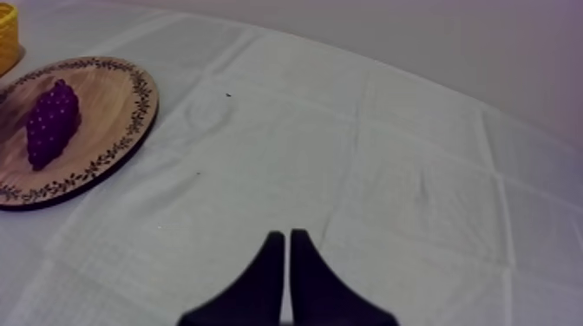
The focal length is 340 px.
[request] Verify: the grapes @ (52,121) has smaller depth from the camera than the board @ (104,95).
A. Yes B. No
[reply] A
[request] Verify: pixel (287,93) has smaller depth from the camera than pixel (529,112).
A. Yes B. No
[reply] A
[request] Verify: pixel (271,20) has smaller depth from the camera than pixel (105,137).
A. Yes B. No
[reply] B
[request] Verify: pixel (43,232) has smaller depth from the camera than pixel (433,100).
A. No B. Yes
[reply] B
